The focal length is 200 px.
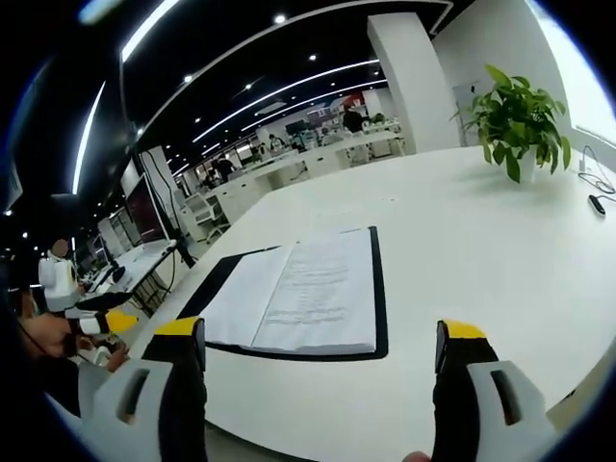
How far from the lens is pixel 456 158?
0.734 meters

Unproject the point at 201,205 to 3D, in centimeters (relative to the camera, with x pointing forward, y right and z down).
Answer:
(293.2, -188.2, -48.8)

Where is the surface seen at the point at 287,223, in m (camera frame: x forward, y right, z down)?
(0.681, -0.098, -0.039)

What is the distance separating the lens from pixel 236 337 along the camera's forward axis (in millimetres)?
296

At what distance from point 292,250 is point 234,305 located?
18.9 centimetres

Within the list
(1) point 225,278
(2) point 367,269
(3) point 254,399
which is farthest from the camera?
(1) point 225,278

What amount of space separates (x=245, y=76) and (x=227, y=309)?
15.069 ft

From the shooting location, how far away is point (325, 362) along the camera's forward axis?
224mm

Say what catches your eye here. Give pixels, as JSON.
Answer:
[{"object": "potted plant", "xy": [515, 119]}]

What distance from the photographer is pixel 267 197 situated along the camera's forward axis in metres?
1.155

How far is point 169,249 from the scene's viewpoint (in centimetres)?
51.4

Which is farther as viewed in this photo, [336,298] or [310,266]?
[310,266]

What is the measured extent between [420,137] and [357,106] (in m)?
4.289

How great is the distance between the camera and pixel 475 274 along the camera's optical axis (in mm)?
240

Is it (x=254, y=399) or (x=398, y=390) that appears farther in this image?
(x=254, y=399)

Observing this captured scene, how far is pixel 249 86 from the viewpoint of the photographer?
3.498 metres

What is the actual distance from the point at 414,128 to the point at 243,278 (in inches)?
108.13

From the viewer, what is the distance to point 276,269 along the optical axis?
0.438 meters
